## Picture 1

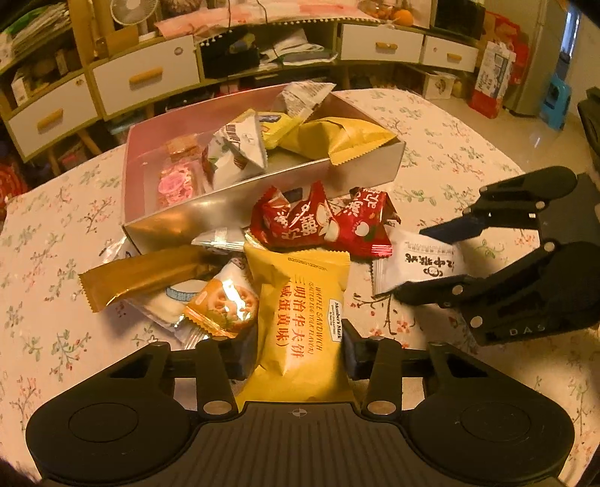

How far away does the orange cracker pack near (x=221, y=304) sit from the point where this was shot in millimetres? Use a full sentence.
In this image, the depth of the orange cracker pack near (x=221, y=304) is roughly 159 millimeters.
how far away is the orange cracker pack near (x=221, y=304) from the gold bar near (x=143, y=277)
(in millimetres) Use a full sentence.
A straight line from the gold bar near (x=143, y=277) to the orange cracker pack near (x=221, y=304) would be 55 millimeters long.
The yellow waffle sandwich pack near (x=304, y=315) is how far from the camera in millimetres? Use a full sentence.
Looking through the camera, the yellow waffle sandwich pack near (x=304, y=315) is about 131 millimeters away.
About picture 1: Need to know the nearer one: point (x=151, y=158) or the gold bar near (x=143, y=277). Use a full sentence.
Of point (x=151, y=158) and the gold bar near (x=143, y=277), nearest the camera position is the gold bar near (x=143, y=277).
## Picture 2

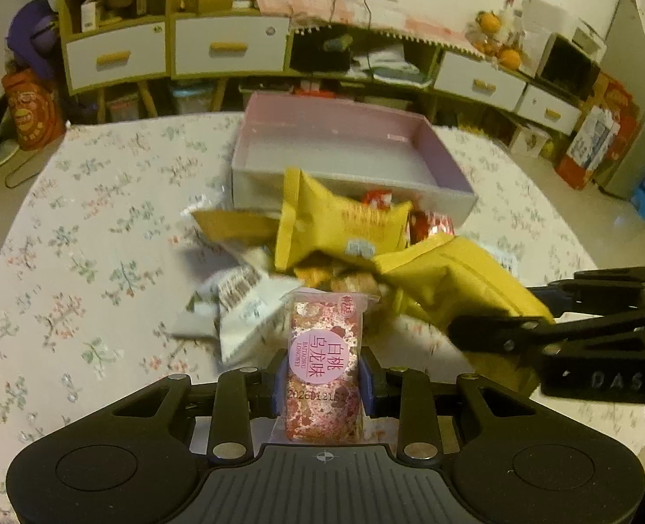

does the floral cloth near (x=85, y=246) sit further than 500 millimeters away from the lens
Nope.
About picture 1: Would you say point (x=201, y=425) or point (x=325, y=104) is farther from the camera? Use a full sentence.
Comparing how far point (x=201, y=425) and point (x=325, y=104) are from the camera, the farther is point (x=325, y=104).
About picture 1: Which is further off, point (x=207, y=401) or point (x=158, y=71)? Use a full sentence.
Comparing point (x=207, y=401) with point (x=158, y=71), the object at greater depth is point (x=158, y=71).
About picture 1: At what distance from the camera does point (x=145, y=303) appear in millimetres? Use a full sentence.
From the lens, point (x=145, y=303) is about 165 millimeters away.
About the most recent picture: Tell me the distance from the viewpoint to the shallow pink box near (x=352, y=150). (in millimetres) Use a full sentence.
The camera sees the shallow pink box near (x=352, y=150) at a depth of 416 millimeters.
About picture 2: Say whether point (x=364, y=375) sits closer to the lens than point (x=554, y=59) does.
Yep.
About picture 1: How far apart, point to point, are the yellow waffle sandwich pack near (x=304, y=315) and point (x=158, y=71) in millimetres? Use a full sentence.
The straight-line distance between the yellow waffle sandwich pack near (x=304, y=315) and point (x=158, y=71) is 1001 millimeters.
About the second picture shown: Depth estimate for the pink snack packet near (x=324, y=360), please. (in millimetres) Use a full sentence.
The pink snack packet near (x=324, y=360) has a depth from the camera of 135 millimeters.
